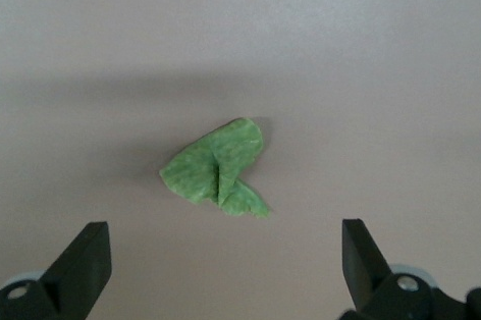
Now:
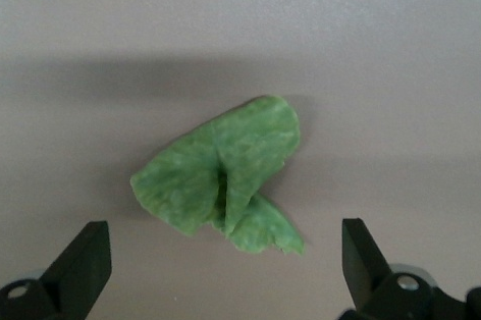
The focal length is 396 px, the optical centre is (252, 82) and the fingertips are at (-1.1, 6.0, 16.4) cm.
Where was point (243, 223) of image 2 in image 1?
[229, 198]
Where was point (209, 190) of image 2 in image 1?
[208, 177]
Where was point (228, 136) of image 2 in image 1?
[219, 143]
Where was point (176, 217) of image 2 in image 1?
[188, 193]
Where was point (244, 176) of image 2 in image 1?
[229, 168]
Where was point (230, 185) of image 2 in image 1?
[221, 173]
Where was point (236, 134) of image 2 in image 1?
[224, 142]
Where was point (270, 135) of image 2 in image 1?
[244, 142]
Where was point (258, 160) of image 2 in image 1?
[237, 157]
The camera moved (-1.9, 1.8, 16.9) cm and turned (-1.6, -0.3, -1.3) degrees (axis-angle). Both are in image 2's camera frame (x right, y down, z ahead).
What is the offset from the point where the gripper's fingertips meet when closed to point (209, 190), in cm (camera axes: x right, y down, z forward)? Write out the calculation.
Match in image 1: (208, 177)
Lens distortion: small
Corrected for the turn = (208, 177) rotated by (1.6, 0.3, 1.3) degrees = (208, 164)
Shift in y = 164 - 190 = -26 px
Pixels from centre = 164 - 82 = 82 px
Depth = (focal length * move down - pixels from centre * move ahead) / shift = (396 * 1.8 - 82 * 16.9) / (-26) = (712.8 - 1385.8) / (-26) = -673 / (-26) = 25.9 cm
Right of the camera = (x - centre x) * depth / focal length = (209 - 252) * 25.9 / 396 = -2.8 cm
Down from the camera = (y - centre y) * depth / focal length = (190 - 82) * 25.9 / 396 = 7.1 cm
From the fingertips = (right, down, depth) - fingertips = (-2.8, 7.1, 25.9) - (-1.1, 6.0, 16.4) = (-1.7, 1.1, 9.5) cm
If I closed now, would that point be between the fingertips? no
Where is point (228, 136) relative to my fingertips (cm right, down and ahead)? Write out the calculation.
Match in image 1: (219, 143)
Lens distortion: small
Corrected for the turn = (219, 143) rotated by (1.6, 0.3, 1.3) degrees = (220, 131)
Shift in x = 220 - 228 = -8 px, too small to triangulate
Depth by eye ~ 25.8 cm
Right of the camera = (x - centre x) * depth / focal length = (228 - 252) * 25.8 / 396 = -1.6 cm
Down from the camera = (y - centre y) * depth / focal length = (136 - 82) * 25.8 / 396 = 3.5 cm
From the fingertips = (right, down, depth) - fingertips = (-1.6, 3.5, 25.8) - (-1.1, 6.0, 16.4) = (-0.5, -2.5, 9.4) cm
If I closed now, would that point be between the fingertips? no
